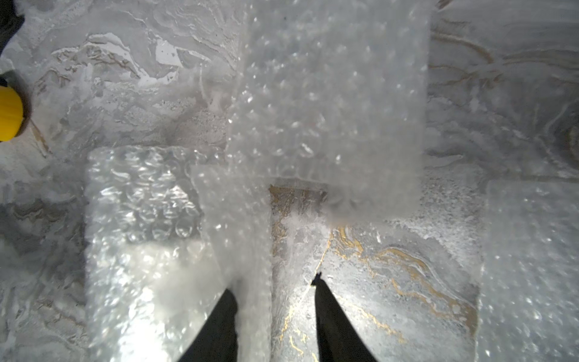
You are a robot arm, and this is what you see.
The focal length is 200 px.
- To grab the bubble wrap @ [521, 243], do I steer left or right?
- Right
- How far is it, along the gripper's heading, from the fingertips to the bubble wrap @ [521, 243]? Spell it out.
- Forty millimetres
